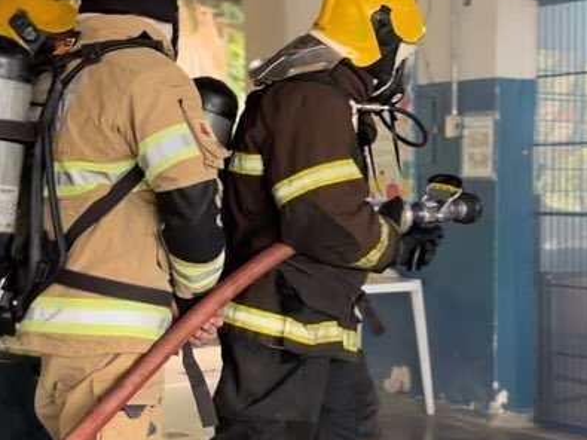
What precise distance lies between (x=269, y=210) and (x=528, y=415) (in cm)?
309

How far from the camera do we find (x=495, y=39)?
556cm

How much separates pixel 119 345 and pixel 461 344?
3459 mm

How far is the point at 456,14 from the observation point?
19.0 feet

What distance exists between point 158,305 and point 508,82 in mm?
3369

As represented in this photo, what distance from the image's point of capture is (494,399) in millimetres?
5611

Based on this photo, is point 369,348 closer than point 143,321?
No

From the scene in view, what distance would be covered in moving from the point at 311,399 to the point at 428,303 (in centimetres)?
317

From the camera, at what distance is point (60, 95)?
2.68 metres

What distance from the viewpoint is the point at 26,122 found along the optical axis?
2.76 meters

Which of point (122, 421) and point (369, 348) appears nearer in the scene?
point (122, 421)

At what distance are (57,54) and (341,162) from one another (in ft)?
2.75

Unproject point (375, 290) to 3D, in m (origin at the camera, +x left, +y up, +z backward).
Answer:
(-0.44, -0.38, -5.91)

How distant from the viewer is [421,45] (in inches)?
239

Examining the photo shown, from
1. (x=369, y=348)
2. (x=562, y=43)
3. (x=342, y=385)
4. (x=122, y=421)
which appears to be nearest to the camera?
(x=122, y=421)

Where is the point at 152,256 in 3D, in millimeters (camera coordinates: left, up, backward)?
(333, -87, -2662)

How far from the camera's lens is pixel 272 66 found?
300 cm

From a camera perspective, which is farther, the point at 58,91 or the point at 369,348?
the point at 369,348

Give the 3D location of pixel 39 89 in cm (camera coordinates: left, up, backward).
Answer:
(64, 33, -287)

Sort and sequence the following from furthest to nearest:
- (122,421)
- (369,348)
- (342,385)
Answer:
1. (369,348)
2. (342,385)
3. (122,421)

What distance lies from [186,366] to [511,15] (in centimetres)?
340

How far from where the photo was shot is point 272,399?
2.88 meters

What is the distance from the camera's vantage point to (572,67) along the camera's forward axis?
5447 millimetres
